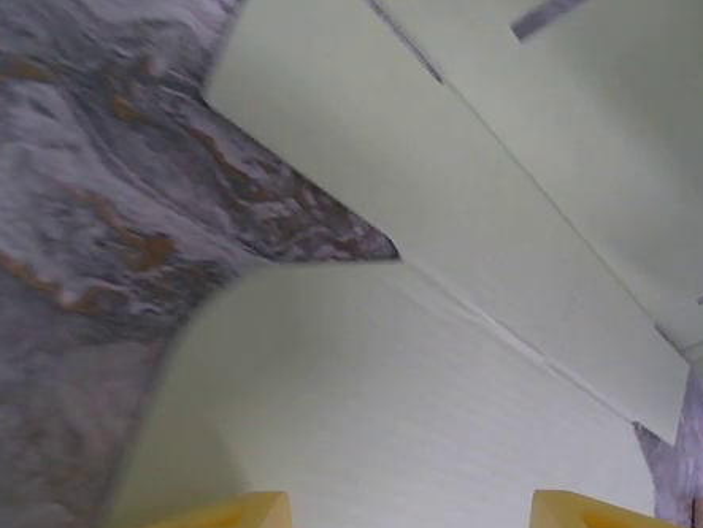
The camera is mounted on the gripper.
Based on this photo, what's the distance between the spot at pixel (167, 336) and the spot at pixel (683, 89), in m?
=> 0.123 meters or so.
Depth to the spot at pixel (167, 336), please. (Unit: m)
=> I'd say 0.090 meters.
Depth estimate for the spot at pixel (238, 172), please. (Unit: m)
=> Roughly 0.098 meters from the viewpoint.
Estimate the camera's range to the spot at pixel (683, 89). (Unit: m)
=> Maybe 0.137 meters.
